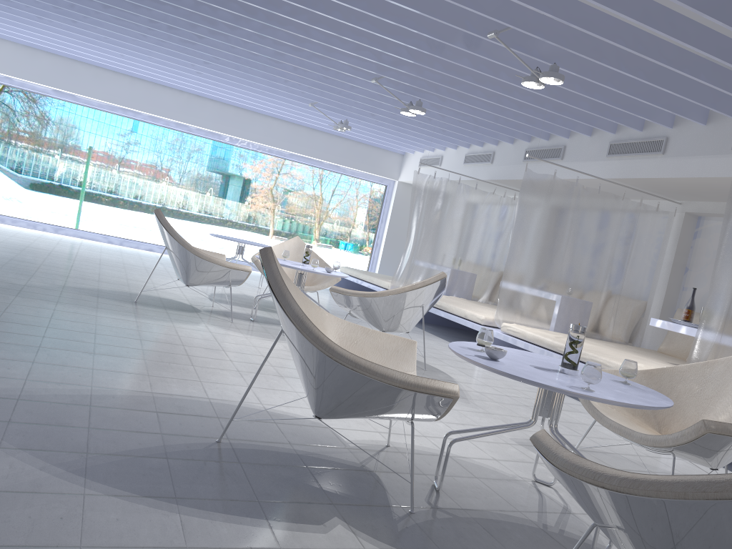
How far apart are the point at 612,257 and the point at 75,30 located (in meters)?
6.43

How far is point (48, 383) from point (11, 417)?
1.47 feet

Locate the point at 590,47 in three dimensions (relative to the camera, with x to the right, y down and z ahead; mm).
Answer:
(1573, -1593, 4449)

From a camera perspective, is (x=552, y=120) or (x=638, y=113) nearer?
(x=638, y=113)

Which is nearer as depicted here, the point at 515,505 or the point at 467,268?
the point at 515,505

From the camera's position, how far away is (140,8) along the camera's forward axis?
19.3 feet

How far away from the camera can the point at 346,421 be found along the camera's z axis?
301 centimetres

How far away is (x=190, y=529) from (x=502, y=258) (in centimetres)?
730

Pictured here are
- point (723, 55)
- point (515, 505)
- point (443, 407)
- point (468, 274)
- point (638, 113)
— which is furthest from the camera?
point (468, 274)

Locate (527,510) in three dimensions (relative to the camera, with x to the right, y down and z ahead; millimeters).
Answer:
(607, 886, 2378)

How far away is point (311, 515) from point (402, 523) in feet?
1.00

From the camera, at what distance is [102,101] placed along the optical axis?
9.05 meters

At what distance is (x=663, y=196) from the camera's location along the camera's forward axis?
6690 millimetres

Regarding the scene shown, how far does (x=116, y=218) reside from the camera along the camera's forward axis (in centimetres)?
1096

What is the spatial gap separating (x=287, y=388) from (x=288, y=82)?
16.7ft

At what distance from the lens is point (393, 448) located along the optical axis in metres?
2.76

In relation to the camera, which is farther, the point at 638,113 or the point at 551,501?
the point at 638,113

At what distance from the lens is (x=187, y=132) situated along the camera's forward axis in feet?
31.7

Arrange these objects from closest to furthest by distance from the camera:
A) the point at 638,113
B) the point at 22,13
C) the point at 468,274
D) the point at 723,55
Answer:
1. the point at 723,55
2. the point at 638,113
3. the point at 22,13
4. the point at 468,274

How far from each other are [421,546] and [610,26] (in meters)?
3.53

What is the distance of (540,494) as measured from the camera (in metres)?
2.59

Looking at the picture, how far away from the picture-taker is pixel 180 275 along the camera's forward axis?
5005 mm

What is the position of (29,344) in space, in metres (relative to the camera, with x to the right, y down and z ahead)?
(-1.66, 0.35, 3.12)
